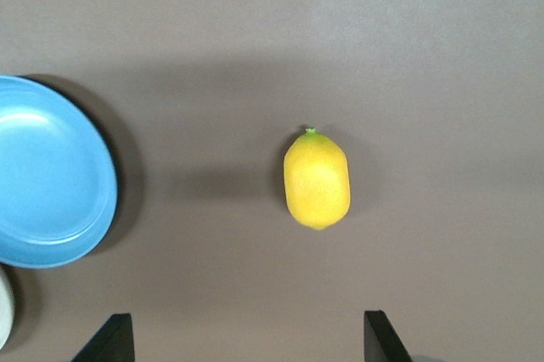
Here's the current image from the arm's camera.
The lemon is approximately 5.8 cm in width.
The overall length of the lemon works out to 9.1 cm.
